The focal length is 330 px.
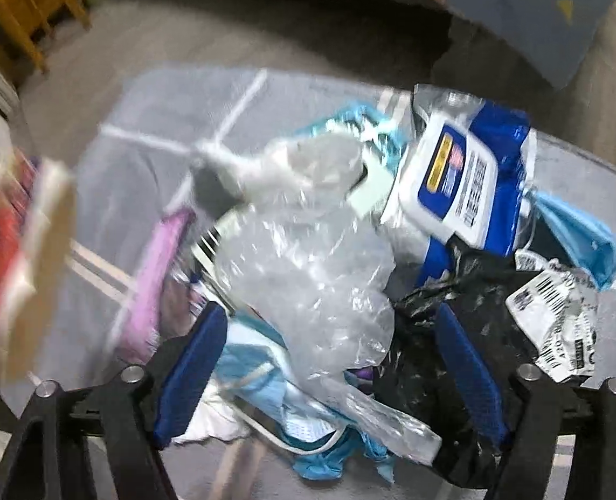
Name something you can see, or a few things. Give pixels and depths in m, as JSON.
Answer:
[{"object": "black bag", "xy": [490, 321], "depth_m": 0.128}]

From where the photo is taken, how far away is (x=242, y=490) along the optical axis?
0.165 meters

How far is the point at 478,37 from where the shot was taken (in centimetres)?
38.3

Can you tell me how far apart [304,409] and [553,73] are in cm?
50.9

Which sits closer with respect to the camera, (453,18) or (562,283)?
(562,283)

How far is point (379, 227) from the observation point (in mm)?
164

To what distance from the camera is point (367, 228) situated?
13.6cm

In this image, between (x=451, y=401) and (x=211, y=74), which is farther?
(x=211, y=74)

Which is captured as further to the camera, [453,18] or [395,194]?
[453,18]

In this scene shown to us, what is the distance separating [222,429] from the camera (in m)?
0.176

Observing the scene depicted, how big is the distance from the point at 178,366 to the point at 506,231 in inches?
7.25

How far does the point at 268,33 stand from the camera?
0.650m

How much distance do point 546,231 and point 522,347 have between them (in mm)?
86

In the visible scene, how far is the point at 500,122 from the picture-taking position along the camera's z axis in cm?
19.1

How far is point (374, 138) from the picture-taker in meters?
0.228

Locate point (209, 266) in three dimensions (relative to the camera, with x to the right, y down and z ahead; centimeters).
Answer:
(-5.8, 1.1, 19.2)

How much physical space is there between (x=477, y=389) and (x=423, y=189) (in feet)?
0.381

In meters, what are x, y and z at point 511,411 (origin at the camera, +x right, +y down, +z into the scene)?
(0.046, 0.038, 0.059)
